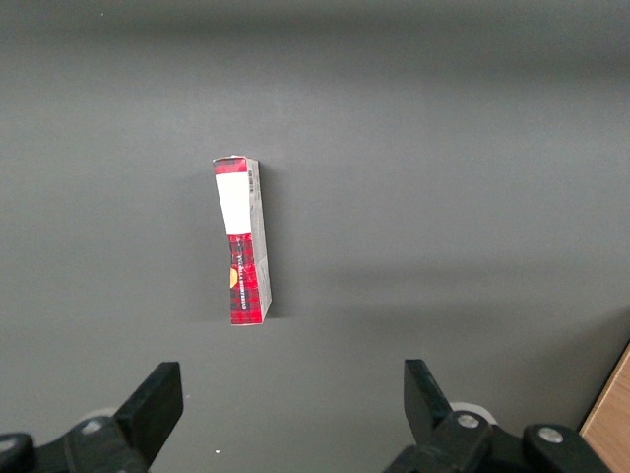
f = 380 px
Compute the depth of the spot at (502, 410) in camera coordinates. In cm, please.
60.4 centimeters, roughly.
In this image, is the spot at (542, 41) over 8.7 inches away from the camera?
yes
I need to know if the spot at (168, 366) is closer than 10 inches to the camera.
yes
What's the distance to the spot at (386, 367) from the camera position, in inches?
Approximately 22.9 inches.
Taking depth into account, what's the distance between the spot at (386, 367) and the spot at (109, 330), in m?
About 0.417 meters.
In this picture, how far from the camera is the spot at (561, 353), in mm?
Maybe 570 millimeters.
